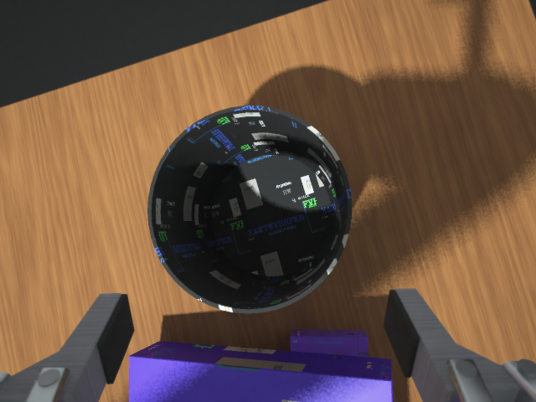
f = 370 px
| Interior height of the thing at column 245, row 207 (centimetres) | 9 |
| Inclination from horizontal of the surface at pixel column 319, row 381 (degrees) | 10 |
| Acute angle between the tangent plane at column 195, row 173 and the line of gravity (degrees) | 3 |
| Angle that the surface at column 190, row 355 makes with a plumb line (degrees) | 0 |
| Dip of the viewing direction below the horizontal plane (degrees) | 81 |
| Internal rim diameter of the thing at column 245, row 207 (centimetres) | 10 |
